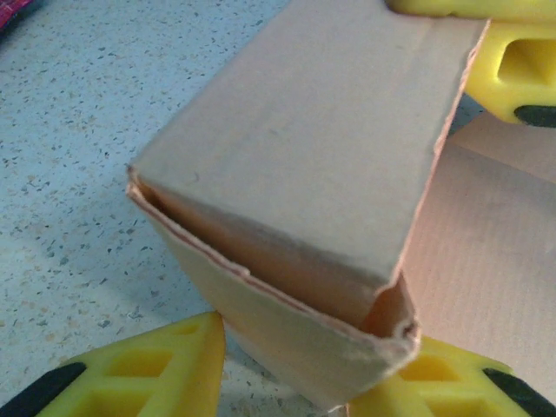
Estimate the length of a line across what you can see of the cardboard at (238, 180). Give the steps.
Physical size ~ 4.2 cm
Edges: (137, 159), (413, 217)
Size in the image = sqrt((413 - 137)**2 + (217 - 159)**2) = 282 px
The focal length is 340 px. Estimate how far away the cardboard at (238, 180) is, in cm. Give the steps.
Depth = focal length * physical size / size in the image = 340 * 4.2 / 282 = 5.1 cm
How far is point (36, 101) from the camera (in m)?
0.194
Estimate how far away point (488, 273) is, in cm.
14.3
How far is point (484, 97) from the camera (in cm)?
7.4
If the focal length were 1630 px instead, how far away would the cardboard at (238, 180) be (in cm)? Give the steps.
Depth = focal length * physical size / size in the image = 1630 * 4.2 / 282 = 24.3 cm
